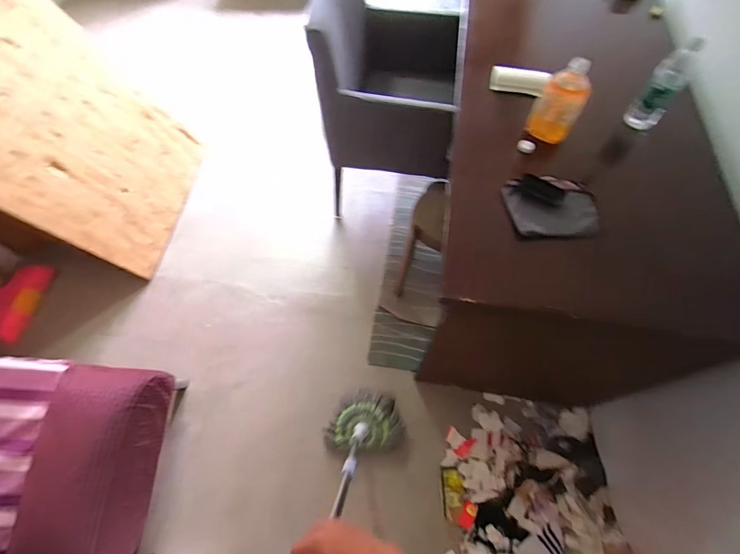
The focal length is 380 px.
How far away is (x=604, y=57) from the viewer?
4.855 feet

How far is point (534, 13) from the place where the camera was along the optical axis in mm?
1707

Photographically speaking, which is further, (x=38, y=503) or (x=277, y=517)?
(x=277, y=517)

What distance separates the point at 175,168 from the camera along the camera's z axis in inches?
72.08

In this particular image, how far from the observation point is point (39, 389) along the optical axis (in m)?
1.110

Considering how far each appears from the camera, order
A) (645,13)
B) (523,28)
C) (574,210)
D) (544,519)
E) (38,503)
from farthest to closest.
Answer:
1. (523,28)
2. (645,13)
3. (544,519)
4. (38,503)
5. (574,210)

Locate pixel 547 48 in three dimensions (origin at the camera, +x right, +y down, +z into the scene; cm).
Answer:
(78.5, -101.0, 167.7)

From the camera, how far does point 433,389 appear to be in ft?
4.688

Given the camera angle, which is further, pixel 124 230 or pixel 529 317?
pixel 124 230

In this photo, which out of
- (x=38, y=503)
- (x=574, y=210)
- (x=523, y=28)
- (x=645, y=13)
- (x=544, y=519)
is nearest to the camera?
(x=574, y=210)

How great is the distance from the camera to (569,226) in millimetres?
883

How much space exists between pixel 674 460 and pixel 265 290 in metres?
1.474

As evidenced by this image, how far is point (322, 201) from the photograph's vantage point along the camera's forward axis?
1.938m

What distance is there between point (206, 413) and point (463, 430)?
38.35 inches

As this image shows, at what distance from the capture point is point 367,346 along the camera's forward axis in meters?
1.543

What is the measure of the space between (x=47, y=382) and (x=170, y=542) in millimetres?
638

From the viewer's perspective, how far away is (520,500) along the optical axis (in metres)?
1.233

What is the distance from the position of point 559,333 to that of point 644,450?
38.9 centimetres

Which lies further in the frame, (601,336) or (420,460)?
(420,460)

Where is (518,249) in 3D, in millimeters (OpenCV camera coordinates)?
(598, -112, 1529)

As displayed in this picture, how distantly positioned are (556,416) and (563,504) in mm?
286

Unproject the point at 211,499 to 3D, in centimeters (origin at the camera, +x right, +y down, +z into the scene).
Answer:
(-54.9, 77.0, 131.1)

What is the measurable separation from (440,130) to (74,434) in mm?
1419
